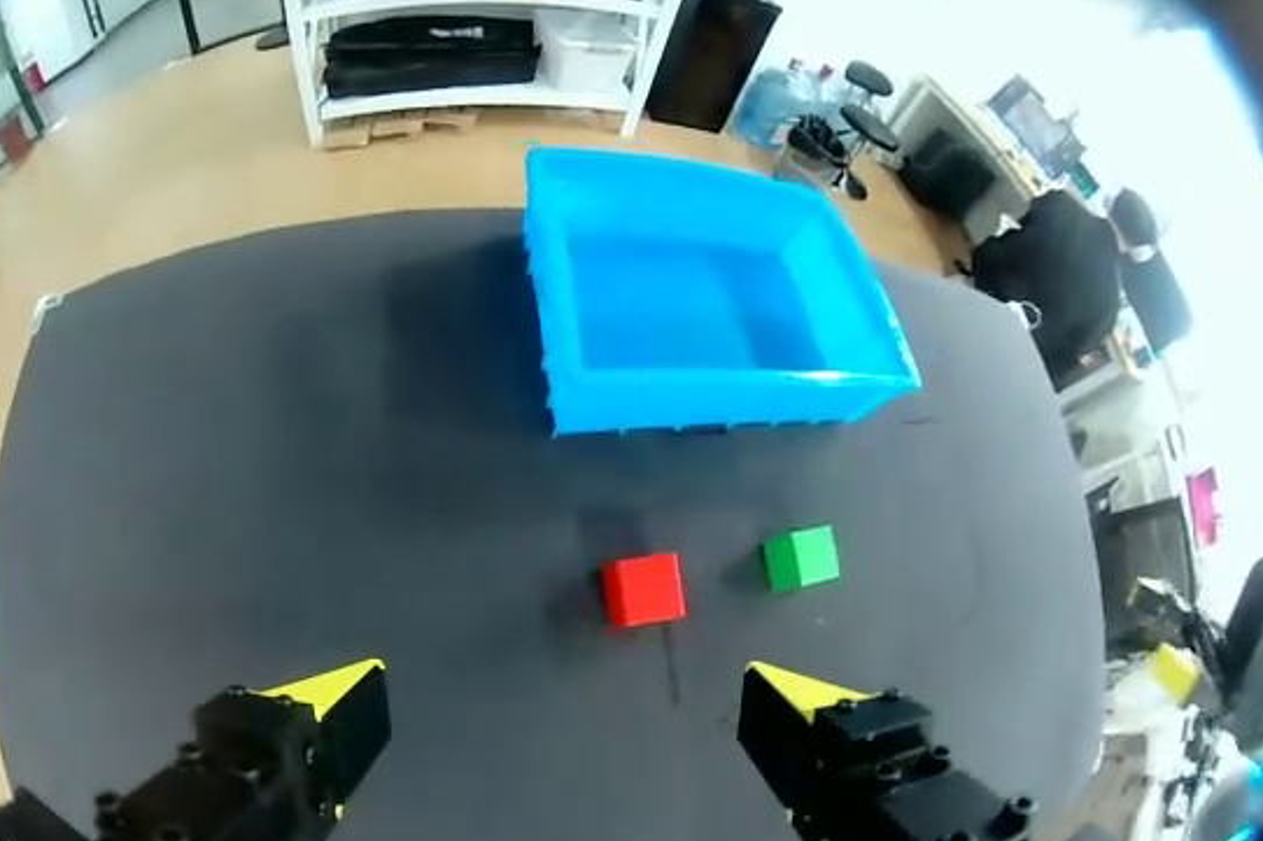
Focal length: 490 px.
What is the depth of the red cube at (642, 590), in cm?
22.7
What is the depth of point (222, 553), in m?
0.21
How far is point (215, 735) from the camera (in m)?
0.06
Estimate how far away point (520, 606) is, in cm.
23.6
